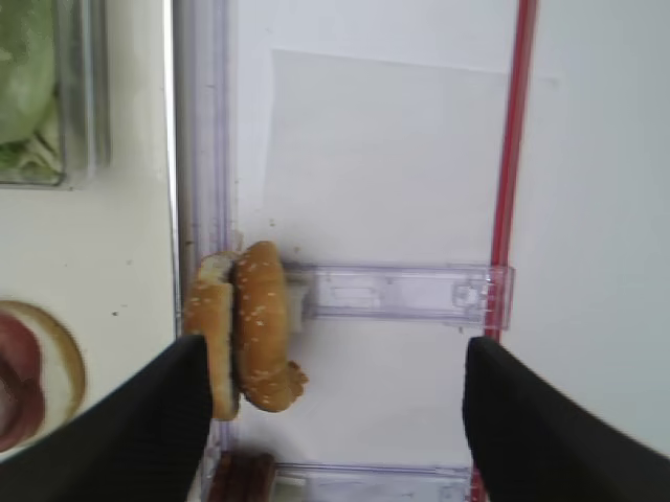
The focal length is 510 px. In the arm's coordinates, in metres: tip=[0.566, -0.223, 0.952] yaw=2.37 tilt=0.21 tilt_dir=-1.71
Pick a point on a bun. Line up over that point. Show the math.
Bun: at (273, 381)
Spot straight below the gripper: (373, 225)
Offset right in the picture ≈ -0.042 m
Offset up in the picture ≈ -0.059 m
Picture right, in the arm's axes = (cos(yaw), sin(yaw)) = (cos(2.37), sin(2.37)) = (-0.717, 0.697)
Picture up, in the arm's axes = (-sin(yaw), cos(yaw)) = (-0.697, -0.717)
Move = offset right · picture right + offset up · picture up = -0.042 · (-0.717, 0.697) + (-0.059) · (-0.697, -0.717) = (0.071, 0.013) m
Target = tip + move = (0.566, -0.223) + (0.071, 0.013) = (0.637, -0.210) m
Distance to move = √(0.071² + 0.013²) = 0.072 m
Lined up to begin with (within 0.02 m)? 0.072 ≥ 0.02, so no
